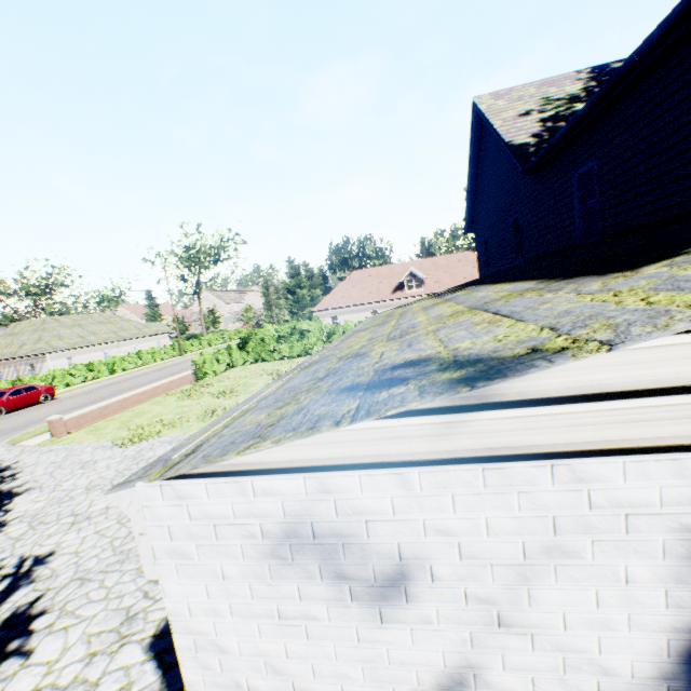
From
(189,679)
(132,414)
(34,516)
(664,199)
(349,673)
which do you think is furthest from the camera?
(132,414)

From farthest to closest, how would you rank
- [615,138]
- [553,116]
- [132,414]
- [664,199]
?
[132,414]
[553,116]
[615,138]
[664,199]

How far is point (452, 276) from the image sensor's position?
135 ft

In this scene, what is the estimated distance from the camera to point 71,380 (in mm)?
32188

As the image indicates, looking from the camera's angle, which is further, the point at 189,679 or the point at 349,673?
the point at 189,679

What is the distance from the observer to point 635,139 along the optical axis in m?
5.70

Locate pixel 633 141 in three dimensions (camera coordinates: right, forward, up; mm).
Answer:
(4798, 5762, 3394)

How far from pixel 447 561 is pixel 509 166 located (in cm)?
1409

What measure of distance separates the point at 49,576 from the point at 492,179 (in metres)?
17.8

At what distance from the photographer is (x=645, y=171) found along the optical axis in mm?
5574

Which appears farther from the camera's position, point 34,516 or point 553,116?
point 553,116

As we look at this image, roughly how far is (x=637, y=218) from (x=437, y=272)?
37642 mm

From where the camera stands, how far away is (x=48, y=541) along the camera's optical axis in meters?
7.34

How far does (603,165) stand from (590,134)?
0.84 m

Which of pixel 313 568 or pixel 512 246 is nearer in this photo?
pixel 313 568

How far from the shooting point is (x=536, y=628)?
3.55 feet

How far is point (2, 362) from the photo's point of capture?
37.3 meters

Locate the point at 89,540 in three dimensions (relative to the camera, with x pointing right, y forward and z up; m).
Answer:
(-5.30, 7.14, -4.03)

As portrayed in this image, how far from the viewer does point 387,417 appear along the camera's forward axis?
3.49ft

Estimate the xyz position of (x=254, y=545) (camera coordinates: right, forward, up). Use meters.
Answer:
(-0.32, 1.22, -0.71)

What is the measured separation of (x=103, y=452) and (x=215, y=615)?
14.2 m

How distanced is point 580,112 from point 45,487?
1615 cm

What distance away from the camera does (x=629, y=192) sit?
236 inches
